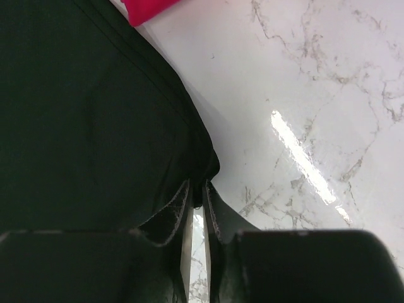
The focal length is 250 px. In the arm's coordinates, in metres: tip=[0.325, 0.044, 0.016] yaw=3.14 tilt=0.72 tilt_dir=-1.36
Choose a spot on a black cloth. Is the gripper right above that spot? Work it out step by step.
Black cloth: at (95, 113)
Where the gripper would land: (197, 186)
Error right in the image ≈ -0.066 m
Error up in the image ≈ 0.044 m
Image right, in the arm's axes = (cos(yaw), sin(yaw)) = (cos(3.14), sin(3.14)) = (-1.000, 0.002)
Image up, in the arm's axes = (-sin(yaw), cos(yaw)) = (-0.002, -1.000)
Move = error right × image right + error up × image up = -0.066 × (-1.000, 0.002) + 0.044 × (-0.002, -1.000) = (0.066, -0.044) m
New position = tip + move = (0.325, 0.044) + (0.066, -0.044) = (0.391, 0.000) m
Distance to move = √(0.066² + (-0.044)²) = 0.079 m
Lined up (within 0.02 m)? 0.079 ≥ 0.02, so no
